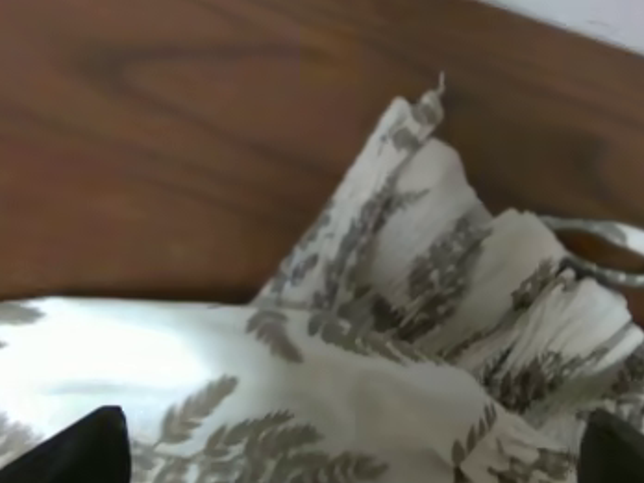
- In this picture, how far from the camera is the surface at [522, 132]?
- The camera is 29.7cm from the surface at [522, 132].
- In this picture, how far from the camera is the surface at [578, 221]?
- The camera is 28.1cm from the surface at [578, 221].
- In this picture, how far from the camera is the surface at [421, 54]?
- The camera is 30.4cm from the surface at [421, 54].
